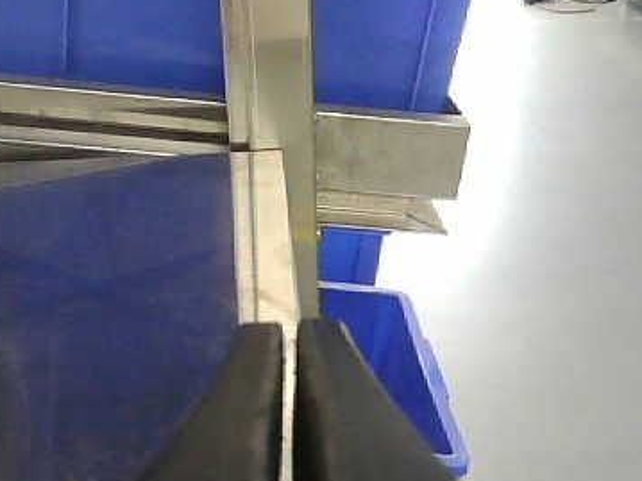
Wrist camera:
The camera is separated from point (548, 367) by 1.82 m.
The 3D distance between point (594, 294) and point (24, 263) comes to 1.75 m.
Point (295, 478) sits 0.11 m from the camera.
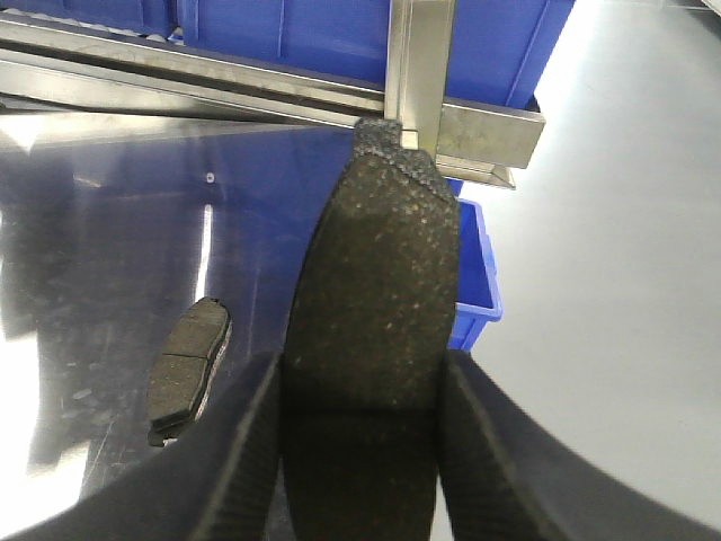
The camera is separated from point (617, 152) by 2.26 m.
The 3D distance between point (213, 234) and point (656, 449) comes to 1.21 m.
Point (269, 311) sits 0.41 m from the camera.
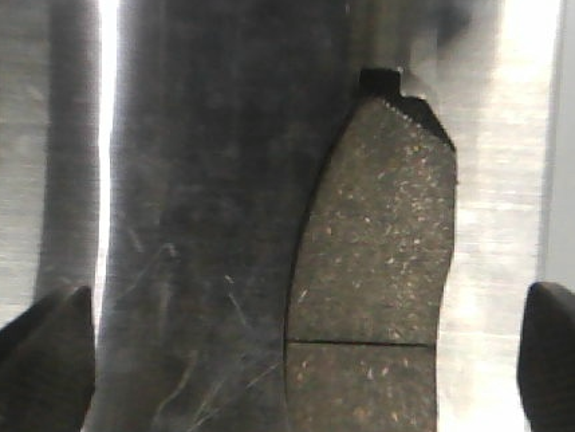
The camera is separated from point (457, 102) by 0.15 m.
The 3D distance between point (130, 263) and point (205, 98) comes to 0.04 m.
Point (130, 263) sits 0.16 m from the camera.
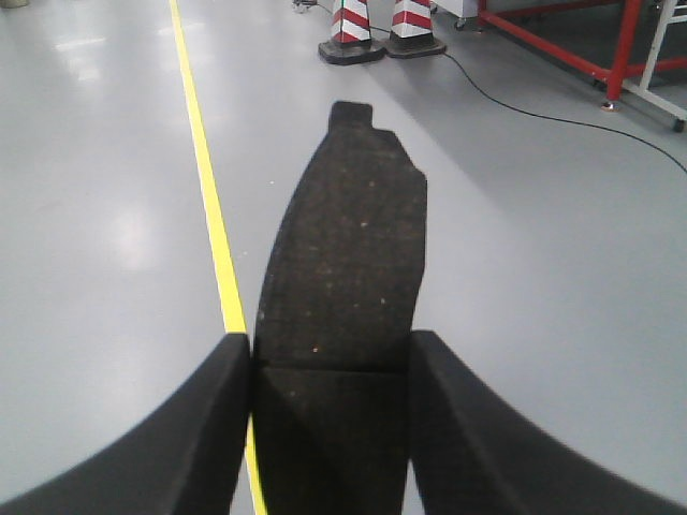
The camera is separated from point (354, 236) by 0.12 m.
The 3D distance between point (555, 69) and point (552, 240) comes to 1.63 m.
Point (674, 386) sits 1.29 m from the camera.
